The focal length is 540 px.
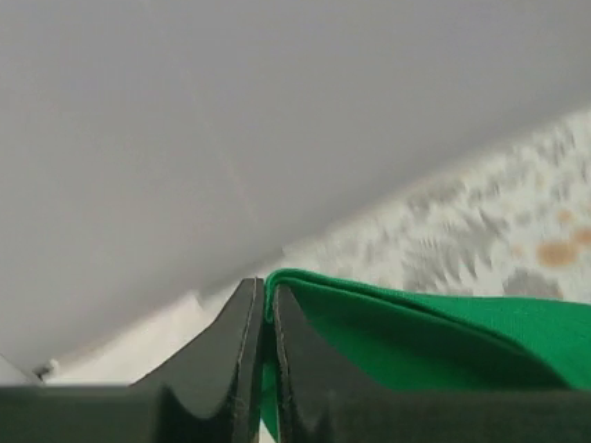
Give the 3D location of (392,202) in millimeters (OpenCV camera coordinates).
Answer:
(131, -25, 747)

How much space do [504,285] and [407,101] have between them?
0.26 m

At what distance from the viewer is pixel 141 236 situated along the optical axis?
67.0cm

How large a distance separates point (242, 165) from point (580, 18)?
474 millimetres

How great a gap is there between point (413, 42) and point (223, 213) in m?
0.31

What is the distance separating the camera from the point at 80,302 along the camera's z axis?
696 mm

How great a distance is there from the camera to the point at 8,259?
24.54 inches

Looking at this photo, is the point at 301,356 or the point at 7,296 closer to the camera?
the point at 301,356

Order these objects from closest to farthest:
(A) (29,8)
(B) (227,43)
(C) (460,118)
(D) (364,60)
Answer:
(A) (29,8) < (B) (227,43) < (D) (364,60) < (C) (460,118)

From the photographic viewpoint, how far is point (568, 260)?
1.973 feet

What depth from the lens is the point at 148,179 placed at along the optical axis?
24.81 inches

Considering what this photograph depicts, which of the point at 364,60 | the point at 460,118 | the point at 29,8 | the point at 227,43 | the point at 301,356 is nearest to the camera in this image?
the point at 301,356

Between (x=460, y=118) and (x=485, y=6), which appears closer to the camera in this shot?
(x=485, y=6)

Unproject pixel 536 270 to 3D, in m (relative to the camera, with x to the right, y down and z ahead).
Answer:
(0.264, 0.054, 0.605)

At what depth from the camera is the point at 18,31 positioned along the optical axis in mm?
494

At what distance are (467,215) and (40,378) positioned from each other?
2.004 ft

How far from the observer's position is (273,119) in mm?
643

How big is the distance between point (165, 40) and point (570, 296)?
494 millimetres

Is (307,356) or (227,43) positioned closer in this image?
(307,356)

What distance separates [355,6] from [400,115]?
16.0 cm

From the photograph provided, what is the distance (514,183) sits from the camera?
27.75 inches

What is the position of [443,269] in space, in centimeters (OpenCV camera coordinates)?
(17.3, 5.6, 64.4)

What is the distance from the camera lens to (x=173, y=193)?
0.65m
